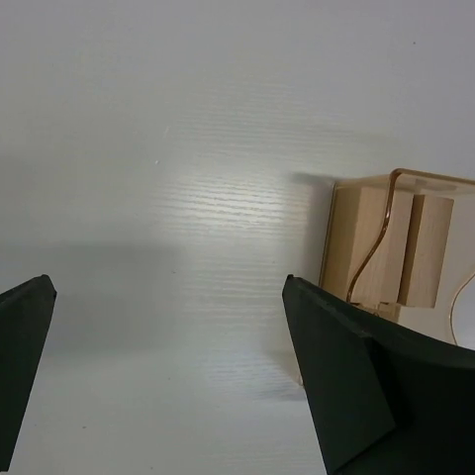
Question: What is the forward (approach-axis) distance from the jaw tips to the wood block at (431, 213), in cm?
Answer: 8.9

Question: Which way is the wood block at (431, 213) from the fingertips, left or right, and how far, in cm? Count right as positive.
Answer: 16.8

